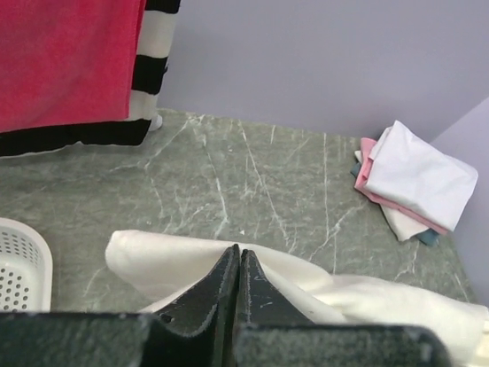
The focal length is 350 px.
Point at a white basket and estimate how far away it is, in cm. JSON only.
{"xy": [11, 254], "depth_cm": 49.5}
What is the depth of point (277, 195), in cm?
75.4
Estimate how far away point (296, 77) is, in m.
0.733
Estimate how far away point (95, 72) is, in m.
0.414
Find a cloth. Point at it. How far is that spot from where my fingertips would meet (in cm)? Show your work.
Where the fingertips would meet: pixel (241, 256), depth ≈ 14.9 cm
Cloth: pixel (411, 175), depth ≈ 79.7 cm
Ahead = object depth − fingertip depth = 79.7 − 14.9 = 64.8 cm
Right of the fingertips ≈ 36.6 cm
Down from the fingertips ≈ -11.0 cm
Distance = √(ahead² + right² + down²) = √(64.8² + 36.6² + (-11.0)²) = 75.2 cm
